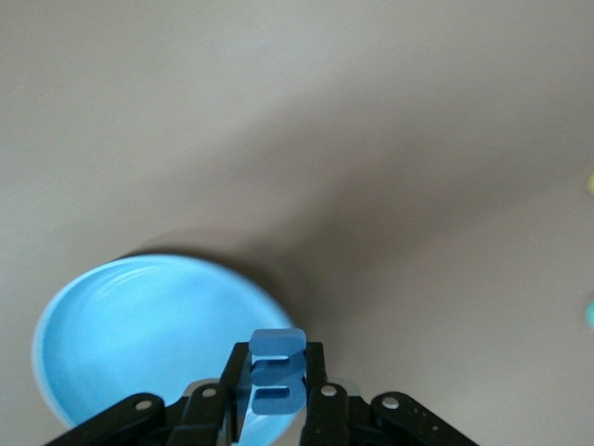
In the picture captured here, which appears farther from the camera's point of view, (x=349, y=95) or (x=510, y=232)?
(x=510, y=232)

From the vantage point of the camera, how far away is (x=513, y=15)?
216 millimetres

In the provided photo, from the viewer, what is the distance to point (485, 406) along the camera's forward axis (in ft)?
1.025

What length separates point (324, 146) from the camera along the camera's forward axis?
0.240m

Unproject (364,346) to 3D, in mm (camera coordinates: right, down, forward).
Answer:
(52, 97, 291)

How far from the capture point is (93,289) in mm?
261

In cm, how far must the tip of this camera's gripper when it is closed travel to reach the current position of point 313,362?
3.1

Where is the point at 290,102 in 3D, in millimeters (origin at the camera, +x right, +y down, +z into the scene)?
(-6, -80, 231)

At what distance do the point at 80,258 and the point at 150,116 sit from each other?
120 millimetres

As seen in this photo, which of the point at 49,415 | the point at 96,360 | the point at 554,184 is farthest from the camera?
the point at 49,415

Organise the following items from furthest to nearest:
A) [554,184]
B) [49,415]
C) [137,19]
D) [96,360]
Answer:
[49,415] → [96,360] → [554,184] → [137,19]

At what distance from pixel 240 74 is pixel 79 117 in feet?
0.361

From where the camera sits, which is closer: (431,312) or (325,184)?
(325,184)

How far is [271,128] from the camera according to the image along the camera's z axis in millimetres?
236

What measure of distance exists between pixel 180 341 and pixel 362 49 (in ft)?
0.807

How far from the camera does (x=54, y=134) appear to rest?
23.7 cm

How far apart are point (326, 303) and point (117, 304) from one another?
15.8cm

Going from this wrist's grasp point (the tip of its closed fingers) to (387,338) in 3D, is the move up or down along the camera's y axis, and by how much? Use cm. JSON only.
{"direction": "down", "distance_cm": 2.8}

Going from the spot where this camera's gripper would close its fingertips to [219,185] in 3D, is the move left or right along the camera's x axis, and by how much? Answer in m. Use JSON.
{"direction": "left", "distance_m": 0.045}

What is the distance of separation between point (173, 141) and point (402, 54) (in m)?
0.157

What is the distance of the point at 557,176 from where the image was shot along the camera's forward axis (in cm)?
24.7

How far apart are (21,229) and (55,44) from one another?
0.130 metres

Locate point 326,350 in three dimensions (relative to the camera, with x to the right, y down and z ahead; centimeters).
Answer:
(2.1, 10.1, 29.2)

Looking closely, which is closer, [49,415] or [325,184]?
[325,184]

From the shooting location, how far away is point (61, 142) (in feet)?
0.782

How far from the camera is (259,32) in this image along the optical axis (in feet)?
0.716

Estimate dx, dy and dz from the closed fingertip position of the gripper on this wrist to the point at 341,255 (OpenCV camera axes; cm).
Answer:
(4.1, -4.1, 10.2)
